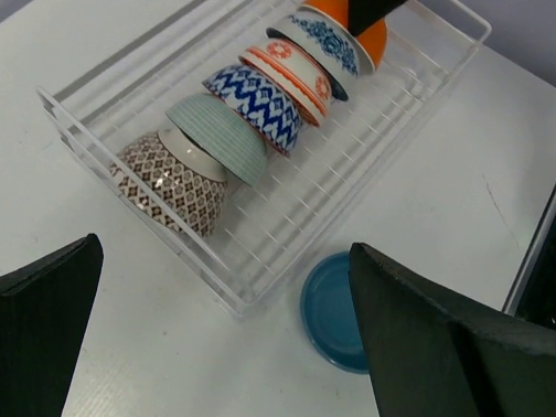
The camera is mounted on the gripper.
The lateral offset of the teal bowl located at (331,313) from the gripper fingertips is 3.9 inches to the right.
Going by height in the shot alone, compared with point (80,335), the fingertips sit higher.
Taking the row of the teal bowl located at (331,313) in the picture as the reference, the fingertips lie above it.
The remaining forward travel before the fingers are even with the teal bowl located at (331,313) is 4.4 inches.
